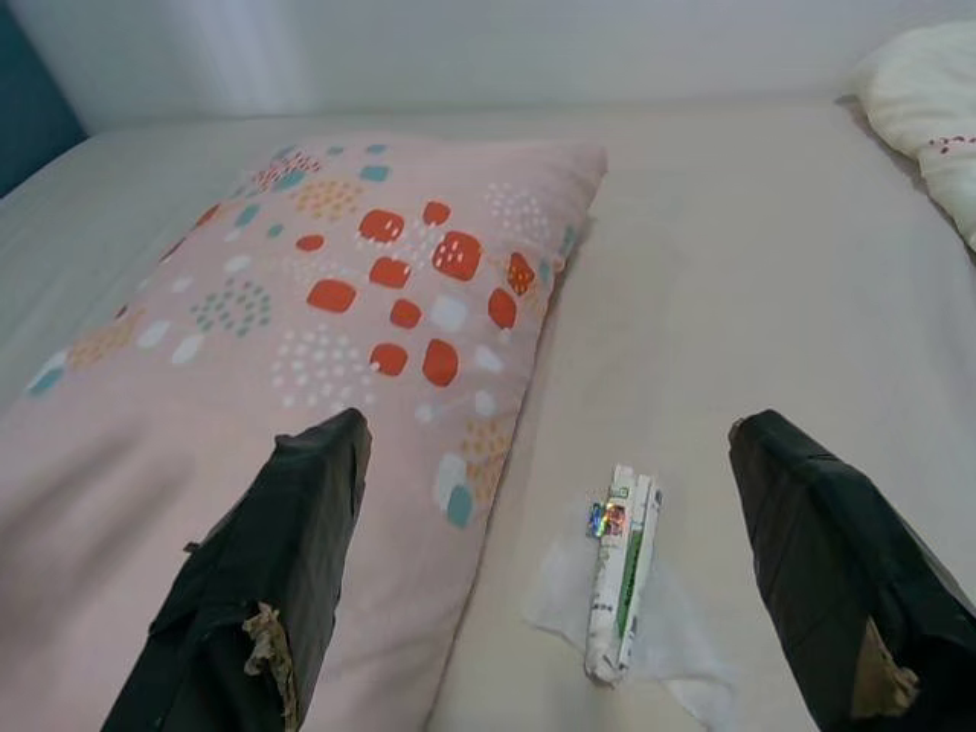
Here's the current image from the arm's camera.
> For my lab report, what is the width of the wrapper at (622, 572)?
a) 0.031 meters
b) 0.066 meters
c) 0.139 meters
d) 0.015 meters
a) 0.031 meters
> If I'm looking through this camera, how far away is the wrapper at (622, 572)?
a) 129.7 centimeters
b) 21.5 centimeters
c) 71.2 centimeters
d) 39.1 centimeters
d) 39.1 centimeters
